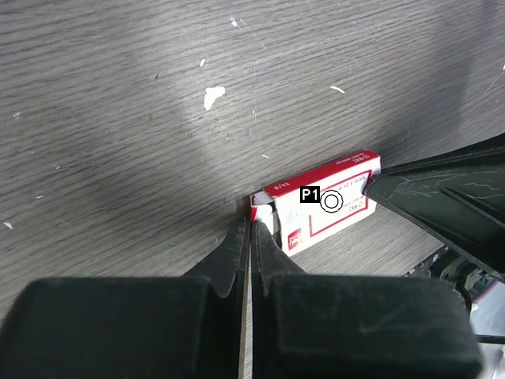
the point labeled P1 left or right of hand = right
